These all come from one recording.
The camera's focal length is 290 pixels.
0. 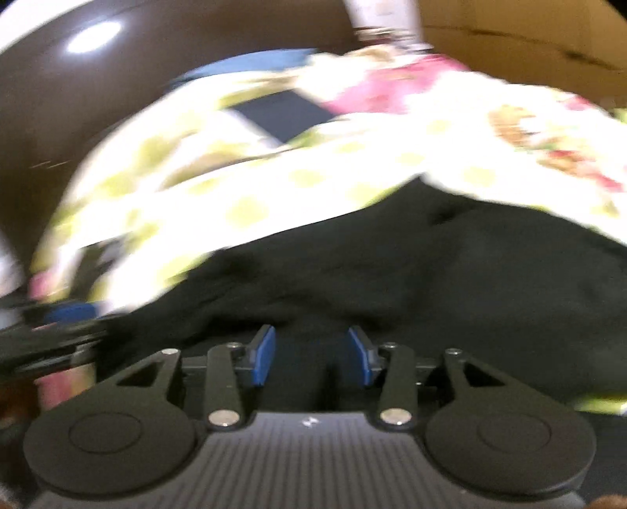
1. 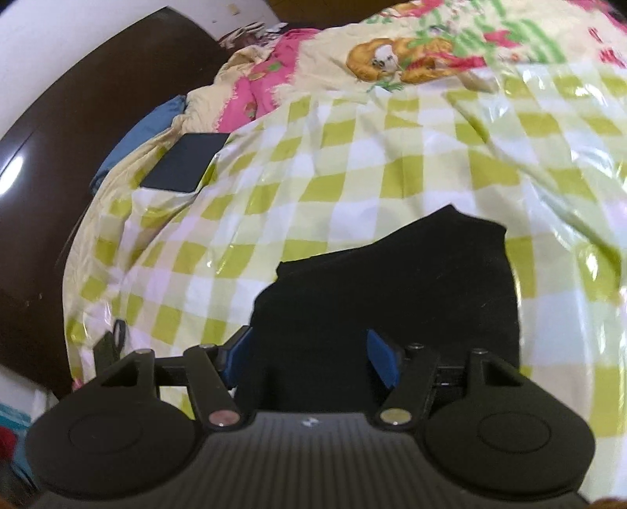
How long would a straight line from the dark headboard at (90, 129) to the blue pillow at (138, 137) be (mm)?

about 264 millimetres

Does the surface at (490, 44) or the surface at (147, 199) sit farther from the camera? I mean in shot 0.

the surface at (490, 44)

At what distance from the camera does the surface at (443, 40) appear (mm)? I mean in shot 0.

about 1477 millimetres

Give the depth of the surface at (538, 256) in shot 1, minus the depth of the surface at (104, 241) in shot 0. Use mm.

-221 millimetres

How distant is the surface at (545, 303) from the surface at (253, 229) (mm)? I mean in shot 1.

about 367 millimetres

